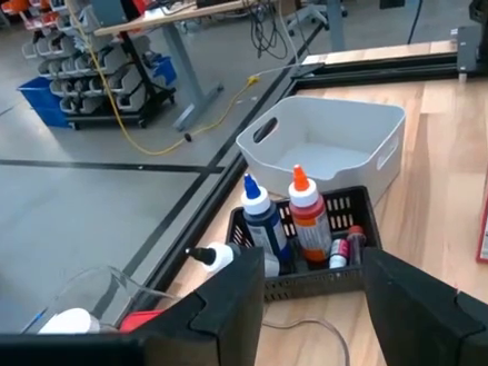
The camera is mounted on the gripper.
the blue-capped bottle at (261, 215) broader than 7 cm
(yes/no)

no

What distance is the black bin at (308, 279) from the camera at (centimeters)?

From where the picture was taken, the black bin at (308, 279) is about 34.3 cm away.

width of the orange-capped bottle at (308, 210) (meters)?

Width-wise, the orange-capped bottle at (308, 210) comes in at 0.033 m.

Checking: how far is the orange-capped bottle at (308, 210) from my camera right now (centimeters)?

The depth of the orange-capped bottle at (308, 210) is 34.9 cm.

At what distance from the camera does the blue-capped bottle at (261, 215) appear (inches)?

The depth of the blue-capped bottle at (261, 215) is 14.1 in.

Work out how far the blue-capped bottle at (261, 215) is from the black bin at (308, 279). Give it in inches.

The direct distance between the blue-capped bottle at (261, 215) and the black bin at (308, 279) works out to 3.0 in.

